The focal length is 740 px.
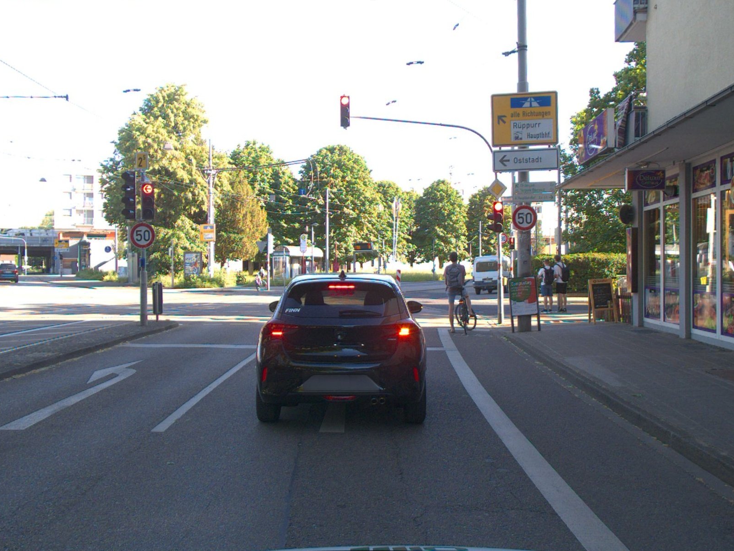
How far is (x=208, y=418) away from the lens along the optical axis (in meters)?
7.54

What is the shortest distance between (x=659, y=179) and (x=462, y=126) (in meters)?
7.77

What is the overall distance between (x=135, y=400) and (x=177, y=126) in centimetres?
5432

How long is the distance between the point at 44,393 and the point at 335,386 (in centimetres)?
421

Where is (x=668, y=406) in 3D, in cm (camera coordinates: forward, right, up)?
(761, 309, -128)

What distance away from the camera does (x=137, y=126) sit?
185 ft

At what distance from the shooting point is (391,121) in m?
20.6

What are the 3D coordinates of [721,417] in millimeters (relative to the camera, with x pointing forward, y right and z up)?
(6991, 3348, -1280)

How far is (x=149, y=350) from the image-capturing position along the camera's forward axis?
44.4ft

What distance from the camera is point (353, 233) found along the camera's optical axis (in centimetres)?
7622

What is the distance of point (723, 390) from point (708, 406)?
0.82 metres

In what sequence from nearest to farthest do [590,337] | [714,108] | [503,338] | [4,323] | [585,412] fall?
[585,412], [714,108], [590,337], [503,338], [4,323]

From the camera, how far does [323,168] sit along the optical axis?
247 feet

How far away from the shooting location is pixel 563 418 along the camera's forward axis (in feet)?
25.2

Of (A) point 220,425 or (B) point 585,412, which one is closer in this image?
(A) point 220,425

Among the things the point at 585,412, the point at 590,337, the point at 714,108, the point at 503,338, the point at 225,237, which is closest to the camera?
the point at 585,412

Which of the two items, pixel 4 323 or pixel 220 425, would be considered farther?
pixel 4 323

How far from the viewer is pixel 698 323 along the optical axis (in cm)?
1354

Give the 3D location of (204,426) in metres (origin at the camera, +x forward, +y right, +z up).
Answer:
(7.08, -1.55, -1.37)

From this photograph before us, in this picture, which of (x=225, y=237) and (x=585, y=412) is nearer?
(x=585, y=412)

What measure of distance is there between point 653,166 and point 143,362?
32.0 feet

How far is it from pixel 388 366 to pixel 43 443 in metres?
3.09

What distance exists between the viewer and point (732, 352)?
11.3m
